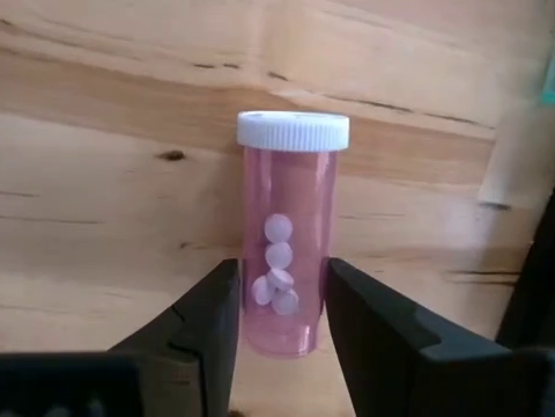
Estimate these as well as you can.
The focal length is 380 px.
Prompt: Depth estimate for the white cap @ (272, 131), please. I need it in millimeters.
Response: Depth: 85mm.

